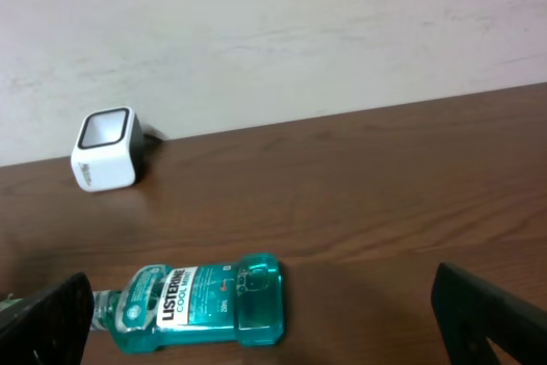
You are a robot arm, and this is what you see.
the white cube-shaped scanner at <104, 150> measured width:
10.4 centimeters
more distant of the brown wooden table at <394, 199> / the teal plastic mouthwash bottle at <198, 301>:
the brown wooden table
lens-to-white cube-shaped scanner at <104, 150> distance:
47.1 centimeters
